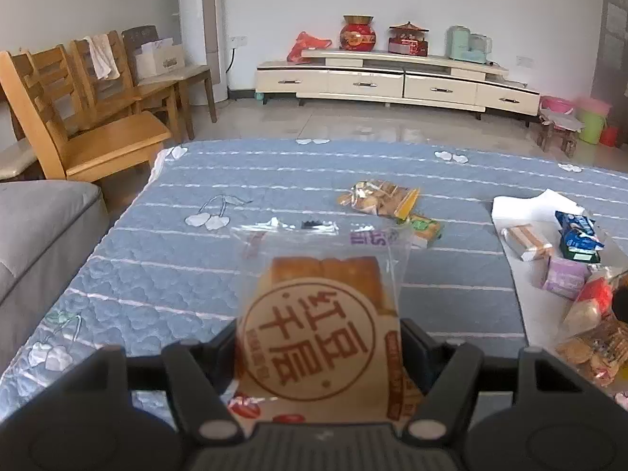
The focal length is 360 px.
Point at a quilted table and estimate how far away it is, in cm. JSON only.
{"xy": [183, 252], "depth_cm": 40.7}
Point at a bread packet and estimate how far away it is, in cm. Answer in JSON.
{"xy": [319, 328], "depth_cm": 10.6}
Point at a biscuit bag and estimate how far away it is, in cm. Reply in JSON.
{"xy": [376, 197], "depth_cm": 44.1}
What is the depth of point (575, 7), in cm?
183.2
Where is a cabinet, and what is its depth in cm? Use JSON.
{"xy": [397, 83], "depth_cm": 237.7}
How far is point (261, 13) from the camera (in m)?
2.331
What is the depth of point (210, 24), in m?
2.223
